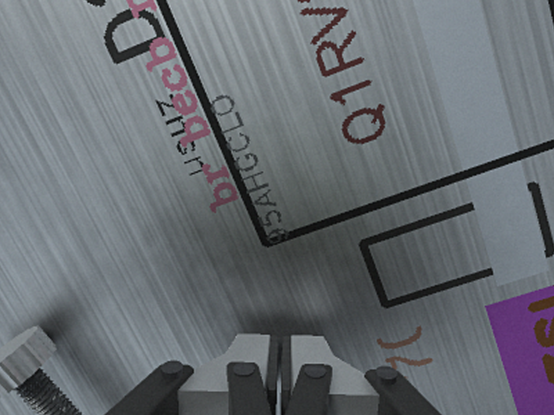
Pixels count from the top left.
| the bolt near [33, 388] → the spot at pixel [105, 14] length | 91 mm. |
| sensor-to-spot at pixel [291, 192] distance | 120 mm. |
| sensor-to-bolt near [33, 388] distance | 128 mm. |
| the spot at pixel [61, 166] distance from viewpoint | 122 mm. |
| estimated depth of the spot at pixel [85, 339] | 137 mm. |
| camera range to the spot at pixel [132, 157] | 120 mm. |
